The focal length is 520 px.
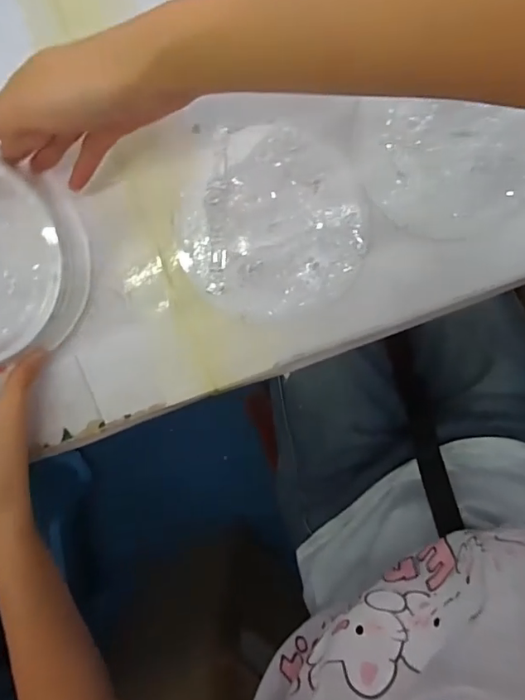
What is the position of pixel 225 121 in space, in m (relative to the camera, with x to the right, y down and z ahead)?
(-0.024, -0.148, 0.335)

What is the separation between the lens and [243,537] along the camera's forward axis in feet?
3.153

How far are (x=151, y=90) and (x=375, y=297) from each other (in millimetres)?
208

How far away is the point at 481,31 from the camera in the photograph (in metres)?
0.206

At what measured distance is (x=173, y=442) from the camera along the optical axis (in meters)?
1.018

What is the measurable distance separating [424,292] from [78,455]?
2.895 ft

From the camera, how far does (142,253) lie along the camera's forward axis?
1.197 feet

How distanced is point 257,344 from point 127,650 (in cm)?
82.4

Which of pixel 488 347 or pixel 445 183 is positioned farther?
pixel 488 347

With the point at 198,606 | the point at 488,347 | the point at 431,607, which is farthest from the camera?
the point at 198,606

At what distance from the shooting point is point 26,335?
1.128 feet

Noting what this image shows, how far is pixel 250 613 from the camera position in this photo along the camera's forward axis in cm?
91.4

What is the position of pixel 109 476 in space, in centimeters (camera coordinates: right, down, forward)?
(-31.1, 25.7, 105.2)

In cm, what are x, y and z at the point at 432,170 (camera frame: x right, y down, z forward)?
(11.5, -12.1, 34.8)

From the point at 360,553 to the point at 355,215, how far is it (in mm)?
342

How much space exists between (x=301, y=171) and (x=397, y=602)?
0.292 m

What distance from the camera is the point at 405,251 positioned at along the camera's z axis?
36.8 centimetres

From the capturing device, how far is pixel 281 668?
1.149 ft

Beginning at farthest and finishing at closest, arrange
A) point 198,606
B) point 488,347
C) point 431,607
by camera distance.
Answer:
point 198,606 > point 488,347 > point 431,607

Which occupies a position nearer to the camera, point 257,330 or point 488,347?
point 257,330

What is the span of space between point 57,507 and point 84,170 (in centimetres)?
86.8

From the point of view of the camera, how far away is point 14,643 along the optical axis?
38.0 cm

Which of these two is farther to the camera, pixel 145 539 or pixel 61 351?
pixel 145 539
